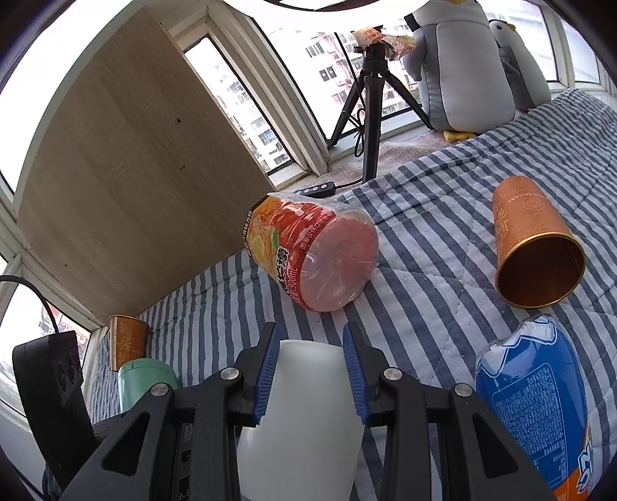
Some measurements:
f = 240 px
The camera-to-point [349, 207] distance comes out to 15.9 cm.
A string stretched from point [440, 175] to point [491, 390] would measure 23.4 cm.
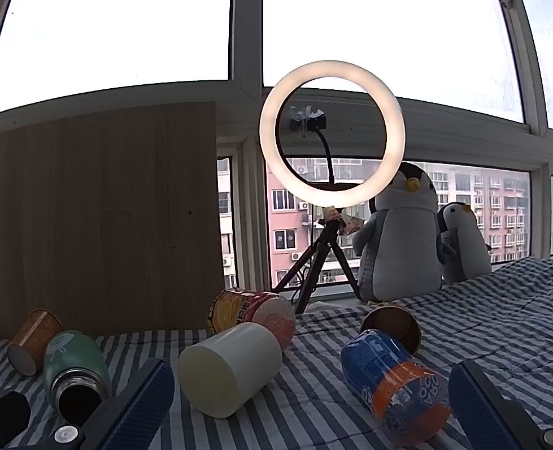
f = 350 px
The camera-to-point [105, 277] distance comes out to 54.8 cm.
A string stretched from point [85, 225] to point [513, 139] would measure 106.8 cm.
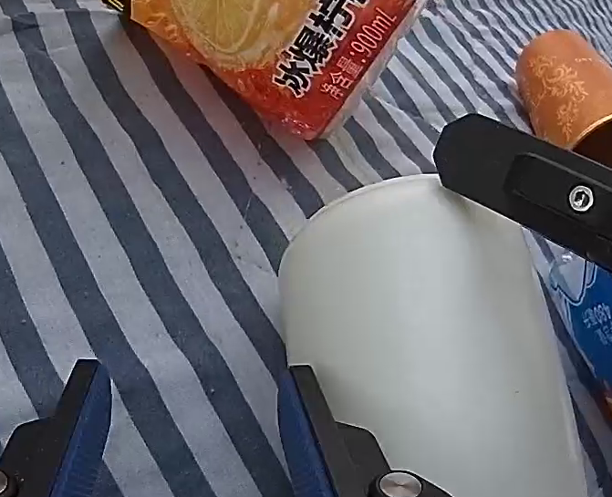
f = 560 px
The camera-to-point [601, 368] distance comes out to 21.0 cm.
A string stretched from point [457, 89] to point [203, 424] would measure 21.9 cm.
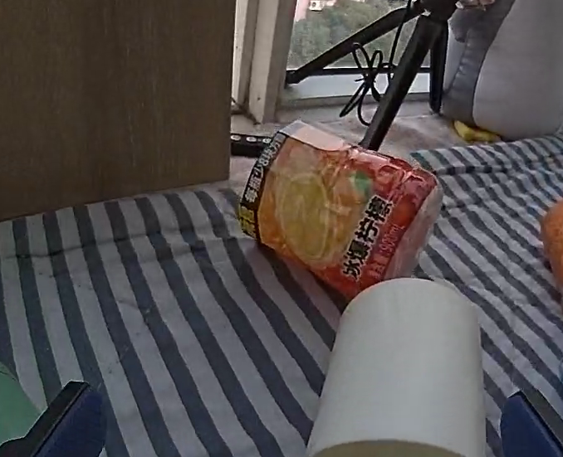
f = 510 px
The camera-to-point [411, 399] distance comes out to 17.5 cm.
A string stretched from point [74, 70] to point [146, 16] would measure 6.1 cm.
